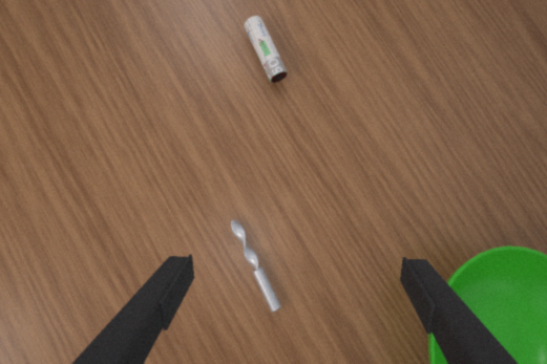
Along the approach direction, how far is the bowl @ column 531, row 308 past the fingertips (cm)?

18.6 centimetres

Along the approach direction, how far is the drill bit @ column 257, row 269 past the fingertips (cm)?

16.2 centimetres

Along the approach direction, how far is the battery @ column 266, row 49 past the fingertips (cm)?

26.4 centimetres

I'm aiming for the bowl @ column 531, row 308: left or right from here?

right

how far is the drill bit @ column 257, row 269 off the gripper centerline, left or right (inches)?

1.4 inches left

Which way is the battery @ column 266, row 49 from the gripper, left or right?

left

